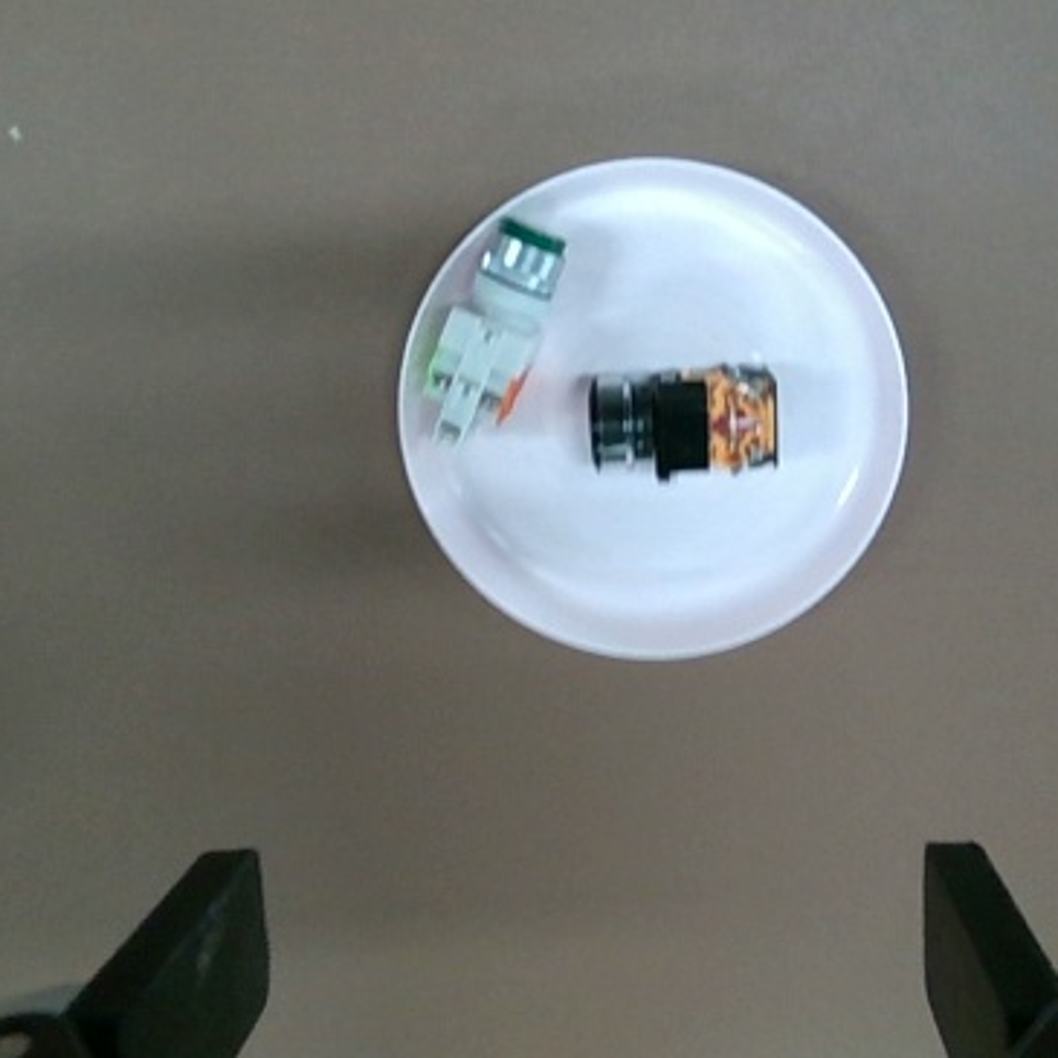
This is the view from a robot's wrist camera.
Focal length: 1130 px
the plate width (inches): 7.2
